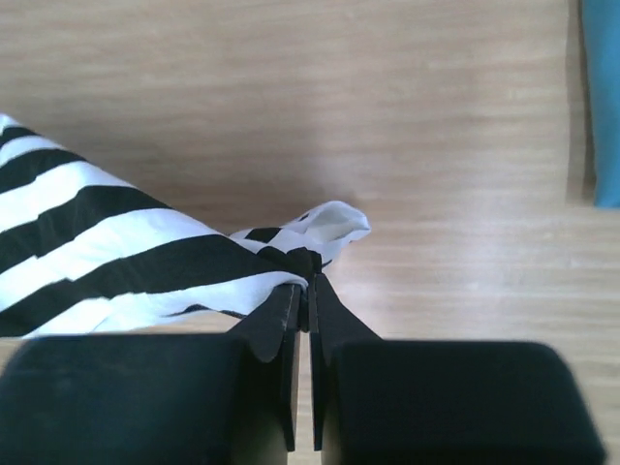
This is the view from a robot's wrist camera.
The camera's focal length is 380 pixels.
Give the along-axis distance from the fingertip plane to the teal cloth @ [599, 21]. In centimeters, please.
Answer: 15.3
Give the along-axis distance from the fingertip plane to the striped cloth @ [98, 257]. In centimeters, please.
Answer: 3.4
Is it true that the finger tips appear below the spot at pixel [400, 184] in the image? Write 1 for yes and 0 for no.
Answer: 1
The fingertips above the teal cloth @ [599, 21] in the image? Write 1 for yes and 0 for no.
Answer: 0
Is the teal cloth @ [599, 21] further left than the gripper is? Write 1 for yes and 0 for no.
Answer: 0
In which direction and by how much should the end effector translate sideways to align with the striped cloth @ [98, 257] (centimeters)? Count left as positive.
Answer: +10.9
